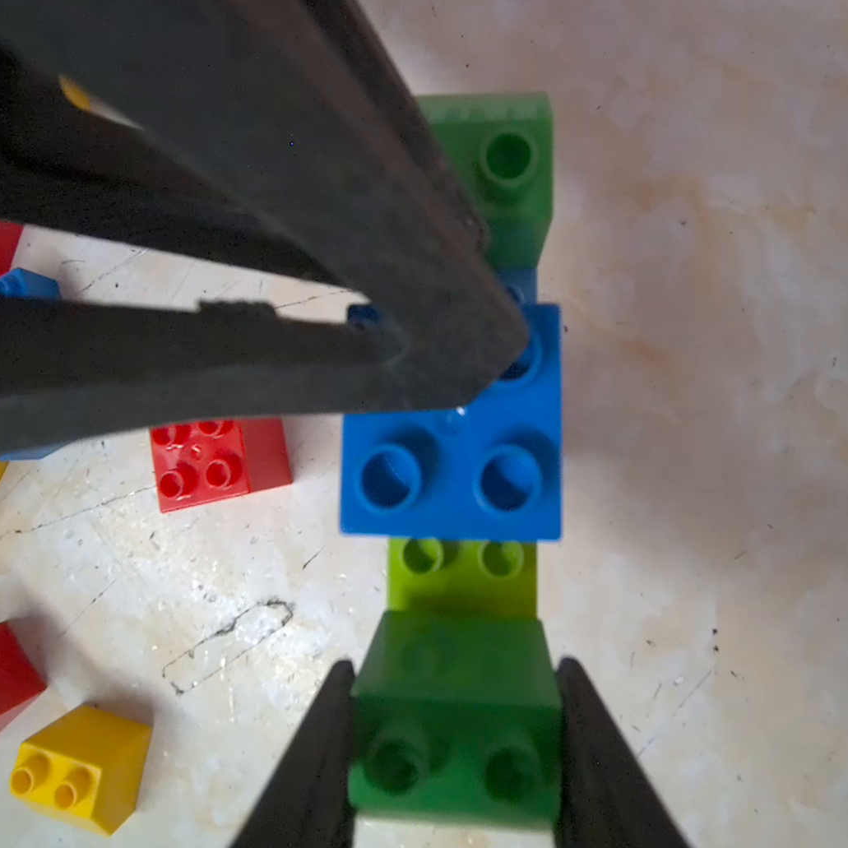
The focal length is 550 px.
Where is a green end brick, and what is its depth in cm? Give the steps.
Pixel: (456, 687)
Endpoints: (355, 712), (561, 724)
Span in the image = sqrt((561 - 355)^2 + (724 - 712)^2) = 206 px
True span ≈ 3.1 cm
Distance from the camera = focal length * true span / span in the image = 550 * 3.1 / 206 = 8.3 cm
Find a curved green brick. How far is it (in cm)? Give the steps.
Pixel: (445, 576)
Endpoints: (387, 575), (536, 581)
Span in the image = sqrt((536 - 387)^2 + (581 - 575)^2) = 149 px
True span ≈ 2.9 cm
Distance from the camera = focal length * true span / span in the image = 550 * 2.9 / 149 = 10.7 cm
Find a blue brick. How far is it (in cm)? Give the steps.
Pixel: (456, 474)
Endpoints: (343, 423), (560, 423)
Span in the image = 560 - 343 = 217 px
True span ≈ 3.1 cm
Distance from the camera = focal length * true span / span in the image = 550 * 3.1 / 217 = 7.9 cm
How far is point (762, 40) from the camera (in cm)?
21.6
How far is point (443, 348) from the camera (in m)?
0.064
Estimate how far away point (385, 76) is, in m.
0.069
